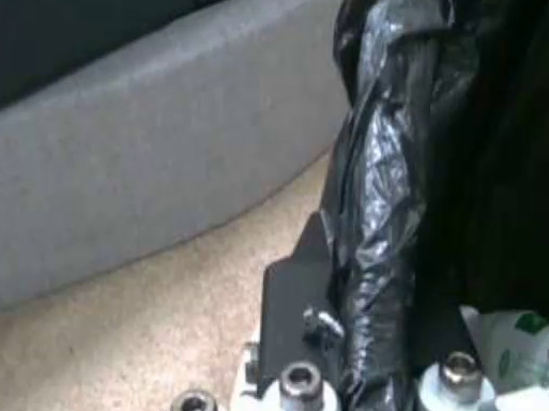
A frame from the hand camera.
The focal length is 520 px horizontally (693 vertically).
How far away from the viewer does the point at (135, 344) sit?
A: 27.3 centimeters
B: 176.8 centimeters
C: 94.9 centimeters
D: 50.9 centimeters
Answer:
D
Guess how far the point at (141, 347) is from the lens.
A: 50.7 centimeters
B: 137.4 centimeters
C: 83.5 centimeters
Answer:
A
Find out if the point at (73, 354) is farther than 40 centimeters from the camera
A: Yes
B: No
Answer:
A
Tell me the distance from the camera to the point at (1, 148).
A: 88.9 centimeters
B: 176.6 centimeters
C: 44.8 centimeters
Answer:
C
